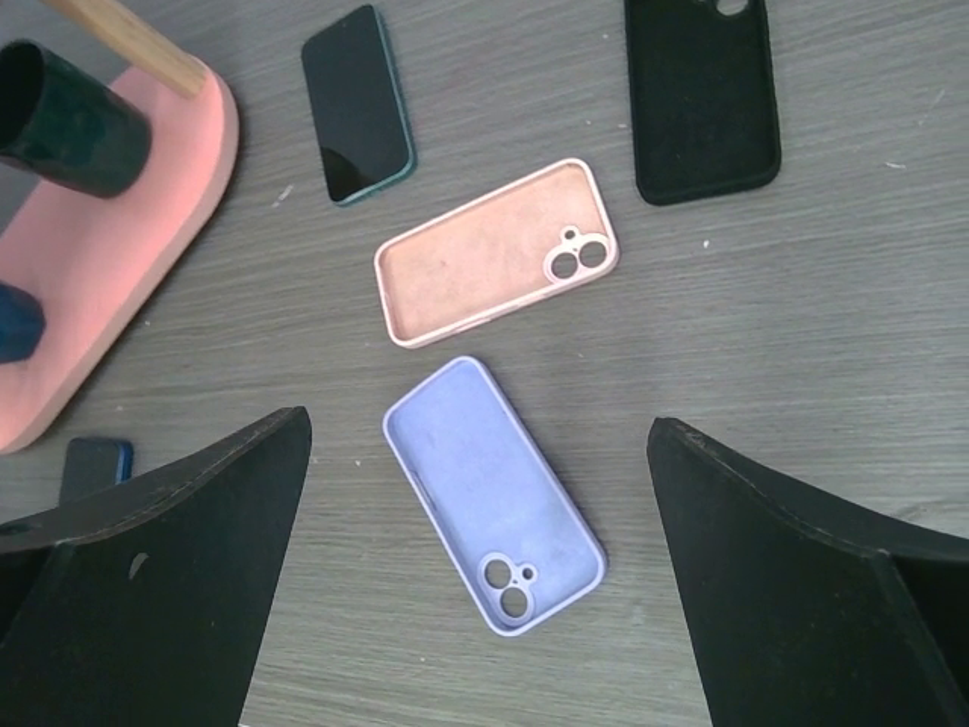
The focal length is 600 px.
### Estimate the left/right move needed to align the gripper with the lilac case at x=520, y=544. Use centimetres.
2.1 centimetres right

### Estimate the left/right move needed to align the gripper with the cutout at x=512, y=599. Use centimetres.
1.7 centimetres right

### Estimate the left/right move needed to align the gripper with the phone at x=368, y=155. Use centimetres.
8.2 centimetres left

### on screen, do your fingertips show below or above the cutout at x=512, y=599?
above

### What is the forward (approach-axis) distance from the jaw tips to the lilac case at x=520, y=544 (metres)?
0.053 metres

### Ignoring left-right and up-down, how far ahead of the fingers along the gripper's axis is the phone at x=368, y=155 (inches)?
11.7 inches

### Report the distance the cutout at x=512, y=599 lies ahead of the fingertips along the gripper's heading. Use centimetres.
2.9 centimetres

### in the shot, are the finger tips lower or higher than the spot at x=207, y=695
higher

